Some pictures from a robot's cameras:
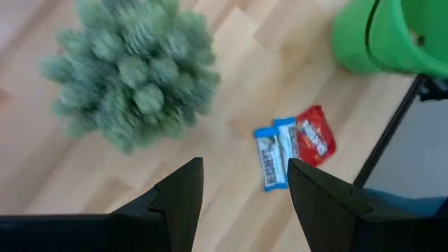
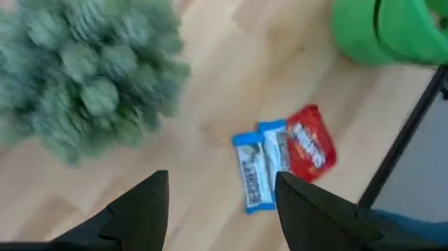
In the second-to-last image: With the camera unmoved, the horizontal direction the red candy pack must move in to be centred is left.
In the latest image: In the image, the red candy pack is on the right.
